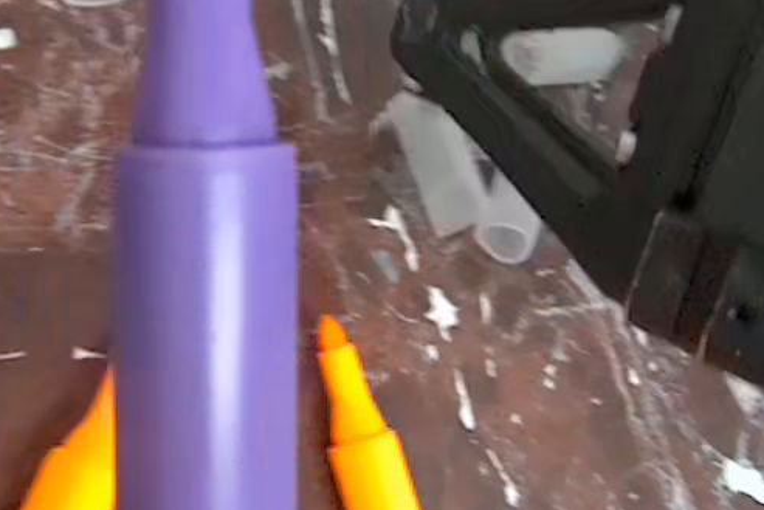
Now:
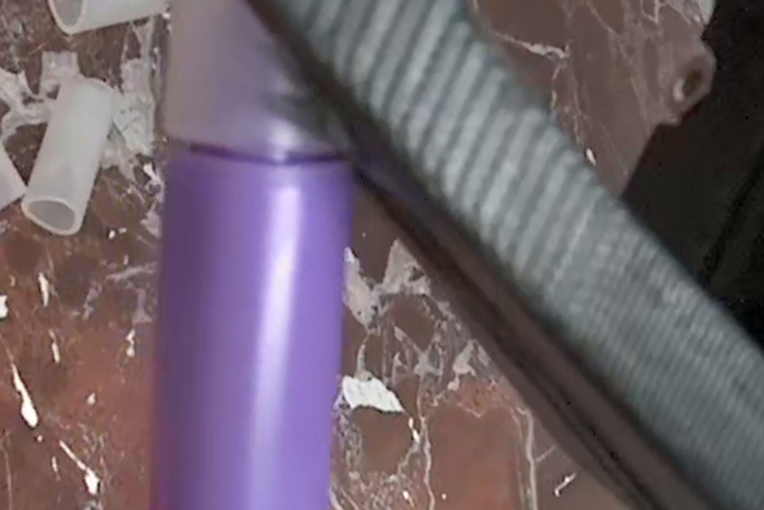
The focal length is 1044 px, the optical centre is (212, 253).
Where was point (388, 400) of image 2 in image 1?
out of view
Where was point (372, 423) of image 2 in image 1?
out of view
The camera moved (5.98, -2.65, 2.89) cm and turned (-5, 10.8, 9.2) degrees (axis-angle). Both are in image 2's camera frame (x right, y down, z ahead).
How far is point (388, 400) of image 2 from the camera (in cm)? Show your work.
Match in image 1: out of view, so can't triangulate
Estimated depth ≈ 32.8 cm
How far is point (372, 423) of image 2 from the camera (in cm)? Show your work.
Match in image 1: out of view, so can't triangulate
Estimated depth ≈ 32.1 cm
